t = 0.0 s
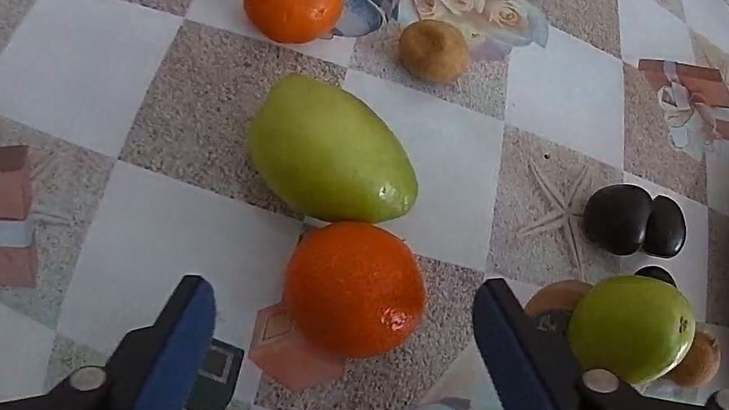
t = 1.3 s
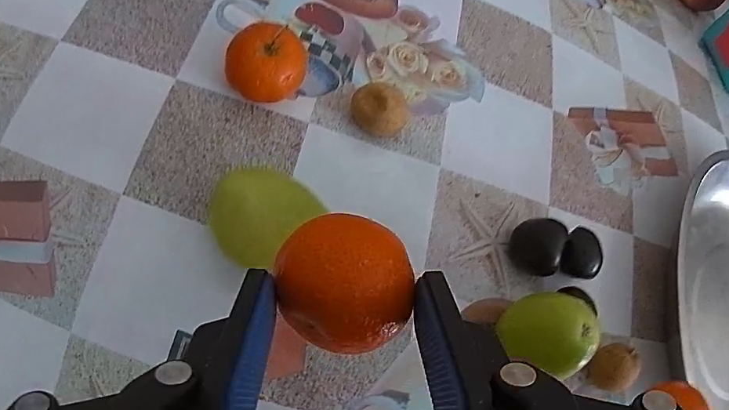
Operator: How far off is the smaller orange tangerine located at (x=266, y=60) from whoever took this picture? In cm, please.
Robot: 19.9
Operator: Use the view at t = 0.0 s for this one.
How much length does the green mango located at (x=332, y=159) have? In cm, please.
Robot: 5.2
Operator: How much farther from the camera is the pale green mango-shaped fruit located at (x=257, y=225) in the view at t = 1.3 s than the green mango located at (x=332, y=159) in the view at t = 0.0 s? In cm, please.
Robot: 4.1
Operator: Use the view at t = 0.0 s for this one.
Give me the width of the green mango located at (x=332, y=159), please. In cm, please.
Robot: 3.6
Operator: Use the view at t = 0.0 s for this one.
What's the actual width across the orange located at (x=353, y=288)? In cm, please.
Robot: 3.9
